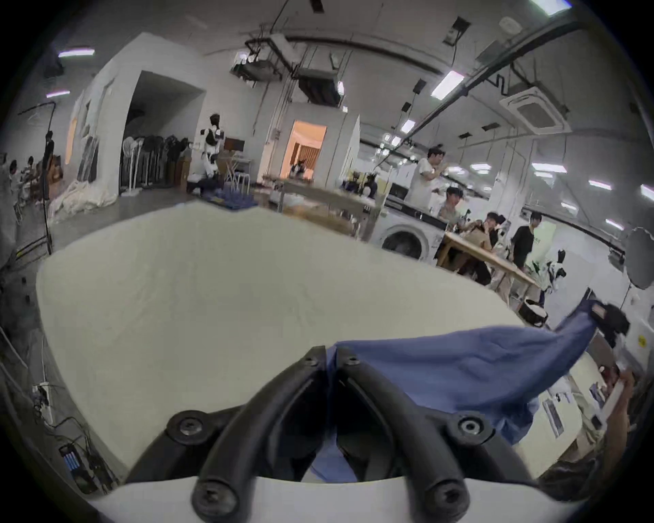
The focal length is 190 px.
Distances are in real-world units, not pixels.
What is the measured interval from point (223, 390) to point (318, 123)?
677.4cm

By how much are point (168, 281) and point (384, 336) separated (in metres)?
0.501

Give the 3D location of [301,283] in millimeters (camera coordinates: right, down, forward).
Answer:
(-68, 57, 503)

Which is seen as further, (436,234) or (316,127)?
(316,127)

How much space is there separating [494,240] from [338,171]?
507.1cm

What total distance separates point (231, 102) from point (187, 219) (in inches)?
213.62

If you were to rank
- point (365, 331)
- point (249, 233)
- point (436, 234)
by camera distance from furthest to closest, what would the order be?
point (436, 234) → point (249, 233) → point (365, 331)

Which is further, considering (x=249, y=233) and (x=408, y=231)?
(x=408, y=231)

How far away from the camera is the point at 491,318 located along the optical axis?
650 mm

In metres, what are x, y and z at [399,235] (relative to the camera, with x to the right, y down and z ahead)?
(0.580, -0.218, 1.494)

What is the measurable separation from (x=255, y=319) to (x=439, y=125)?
420.36 inches

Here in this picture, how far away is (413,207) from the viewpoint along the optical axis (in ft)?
4.522

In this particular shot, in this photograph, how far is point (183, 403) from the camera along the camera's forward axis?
0.161m

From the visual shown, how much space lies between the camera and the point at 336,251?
2.632 feet

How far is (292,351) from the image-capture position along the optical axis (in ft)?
1.013

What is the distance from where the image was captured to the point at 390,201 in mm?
1390

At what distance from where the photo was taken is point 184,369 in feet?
0.667

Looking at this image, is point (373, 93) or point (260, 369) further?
point (373, 93)

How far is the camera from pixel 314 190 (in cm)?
147.3

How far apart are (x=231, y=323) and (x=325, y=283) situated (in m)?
0.286

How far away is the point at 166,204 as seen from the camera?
2422 mm

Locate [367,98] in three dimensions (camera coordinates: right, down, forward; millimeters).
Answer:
(1805, -7420, 6665)

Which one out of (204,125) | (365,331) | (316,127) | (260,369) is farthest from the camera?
(316,127)
